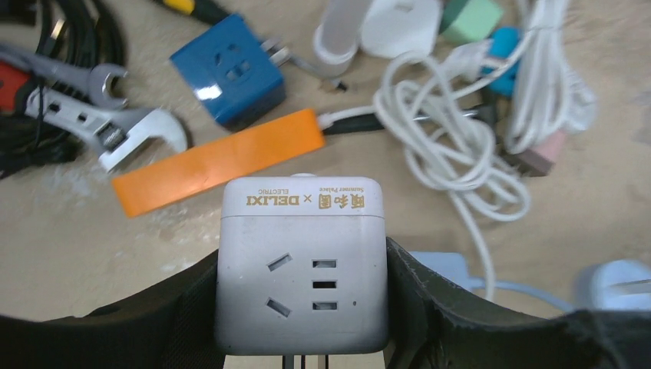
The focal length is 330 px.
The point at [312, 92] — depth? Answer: Approximately 29.3 centimeters.
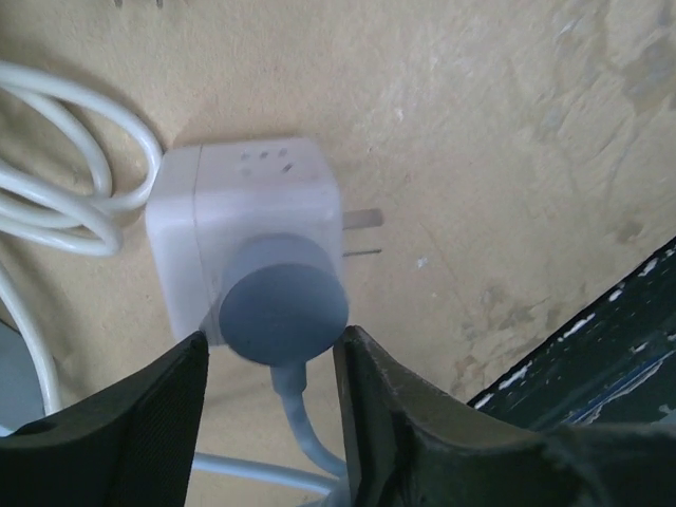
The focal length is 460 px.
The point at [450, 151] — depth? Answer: Approximately 19.6 centimeters.
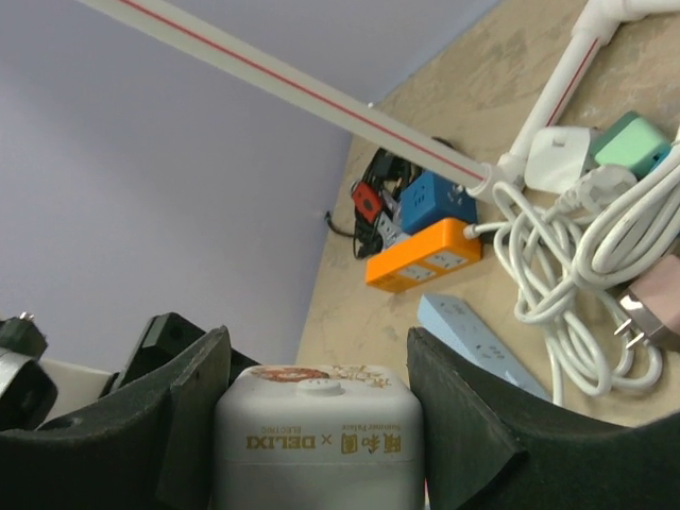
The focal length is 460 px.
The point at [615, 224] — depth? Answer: Approximately 29.0 centimeters.
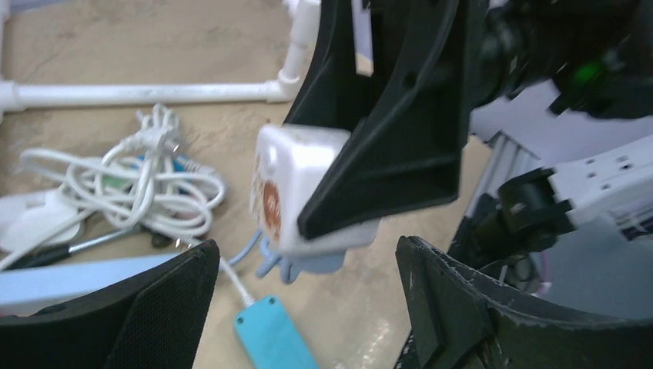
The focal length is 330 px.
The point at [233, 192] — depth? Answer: Approximately 42.7 centimeters.
